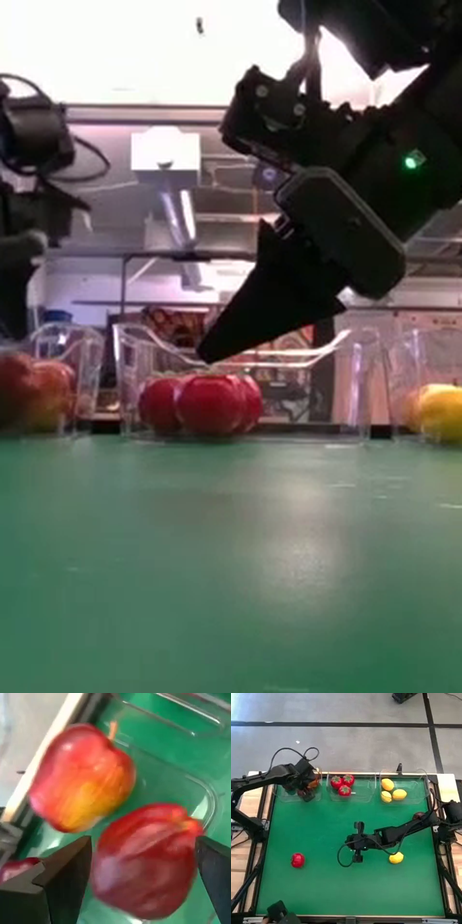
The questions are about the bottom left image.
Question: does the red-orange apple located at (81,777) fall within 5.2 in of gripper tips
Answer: Yep

